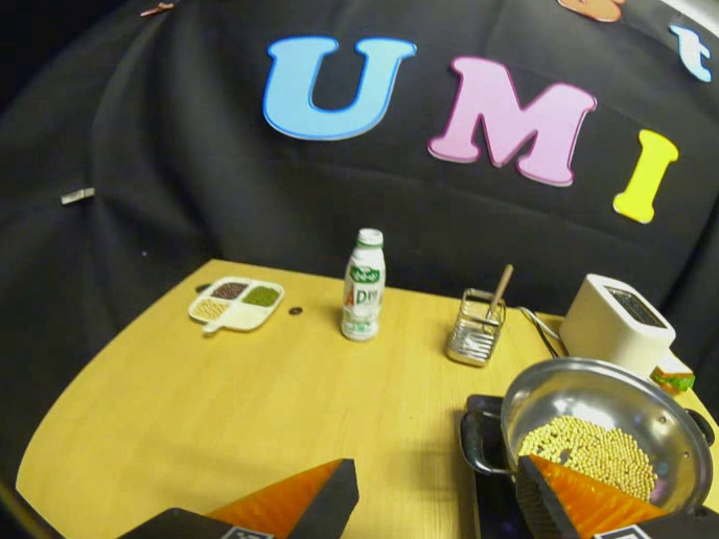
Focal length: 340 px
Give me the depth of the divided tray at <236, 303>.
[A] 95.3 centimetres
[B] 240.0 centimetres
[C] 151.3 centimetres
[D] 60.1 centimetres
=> [D] 60.1 centimetres
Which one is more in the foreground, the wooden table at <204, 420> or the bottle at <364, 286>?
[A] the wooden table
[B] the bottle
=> [A] the wooden table
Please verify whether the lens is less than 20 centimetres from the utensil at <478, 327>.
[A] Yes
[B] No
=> [B] No
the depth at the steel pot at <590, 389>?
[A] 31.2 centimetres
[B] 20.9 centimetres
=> [A] 31.2 centimetres
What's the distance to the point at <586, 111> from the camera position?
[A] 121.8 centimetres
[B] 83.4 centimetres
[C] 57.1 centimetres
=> [C] 57.1 centimetres
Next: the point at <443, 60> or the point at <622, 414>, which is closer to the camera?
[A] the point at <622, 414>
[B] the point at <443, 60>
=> [A] the point at <622, 414>
